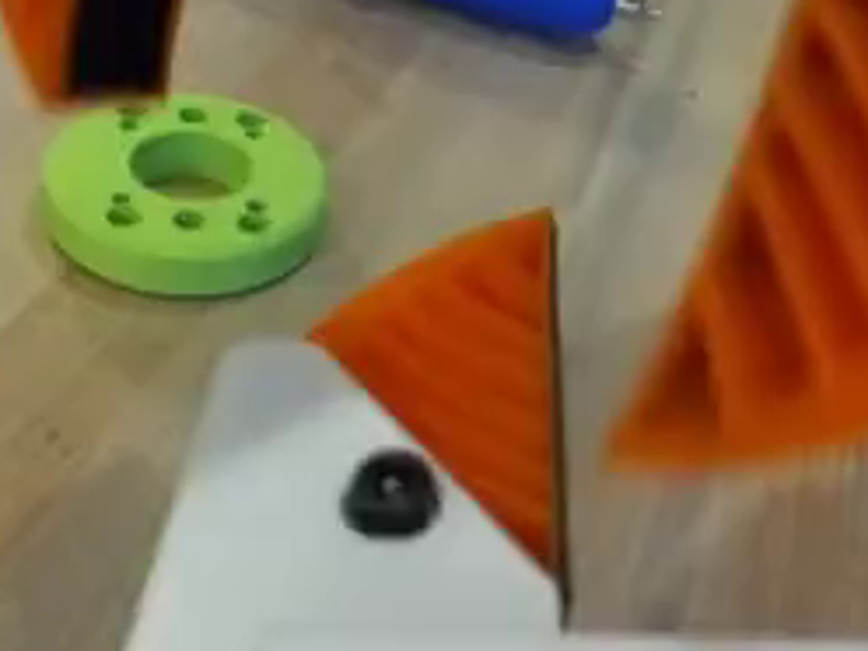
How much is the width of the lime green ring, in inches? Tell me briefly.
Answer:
The width across the lime green ring works out to 3.3 inches.
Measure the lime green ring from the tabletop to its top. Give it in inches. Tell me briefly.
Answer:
The lime green ring stands 0.8 inches high.
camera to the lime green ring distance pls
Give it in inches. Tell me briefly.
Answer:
Along the camera's viewing axis, the lime green ring is 16.9 inches out.
